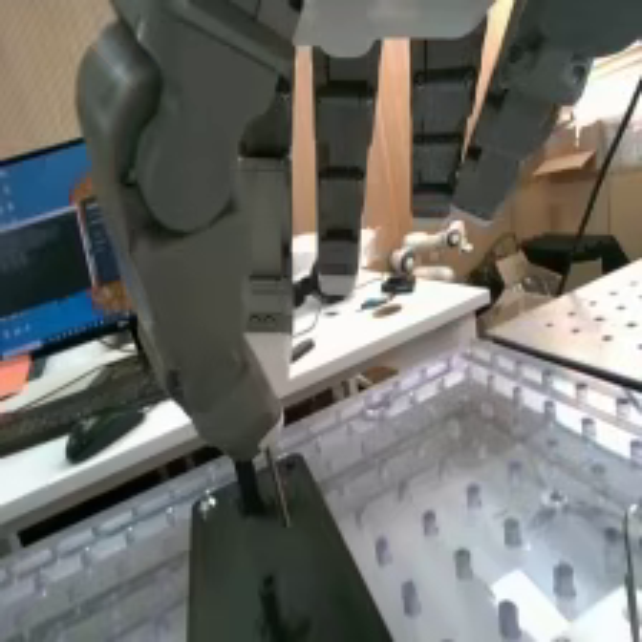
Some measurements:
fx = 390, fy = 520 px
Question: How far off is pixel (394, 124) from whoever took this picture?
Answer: 2.650 m

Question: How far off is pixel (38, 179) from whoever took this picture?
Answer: 0.829 m

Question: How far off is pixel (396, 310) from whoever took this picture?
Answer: 0.733 m

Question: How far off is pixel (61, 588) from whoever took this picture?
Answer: 0.213 m

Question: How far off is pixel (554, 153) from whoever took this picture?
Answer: 2.701 m

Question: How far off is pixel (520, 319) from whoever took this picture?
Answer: 0.357 m

